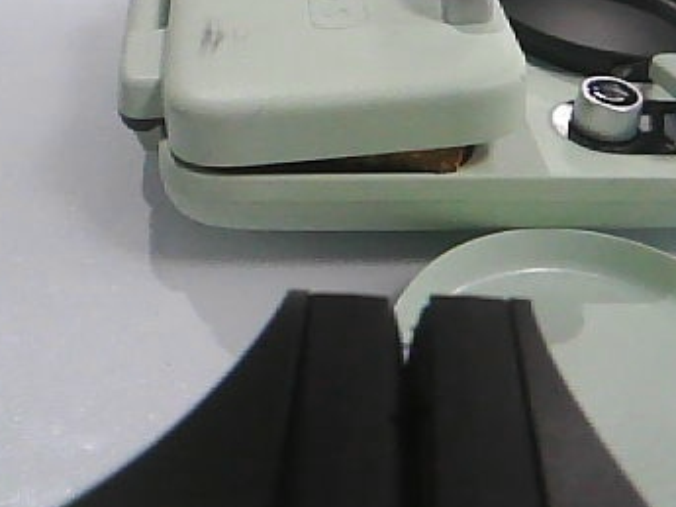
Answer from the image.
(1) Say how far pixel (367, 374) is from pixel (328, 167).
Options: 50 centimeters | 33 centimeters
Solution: 33 centimeters
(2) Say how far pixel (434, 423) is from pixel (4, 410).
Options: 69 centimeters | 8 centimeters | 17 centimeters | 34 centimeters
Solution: 34 centimeters
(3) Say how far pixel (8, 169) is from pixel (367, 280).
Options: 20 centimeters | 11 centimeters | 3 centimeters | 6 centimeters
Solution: 20 centimeters
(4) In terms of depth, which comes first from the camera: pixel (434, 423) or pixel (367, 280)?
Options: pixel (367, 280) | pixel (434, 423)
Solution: pixel (434, 423)
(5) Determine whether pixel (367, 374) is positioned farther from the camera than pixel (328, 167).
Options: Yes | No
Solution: No
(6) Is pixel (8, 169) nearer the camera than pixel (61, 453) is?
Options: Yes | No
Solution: No
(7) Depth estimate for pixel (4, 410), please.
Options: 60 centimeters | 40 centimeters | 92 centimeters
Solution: 40 centimeters
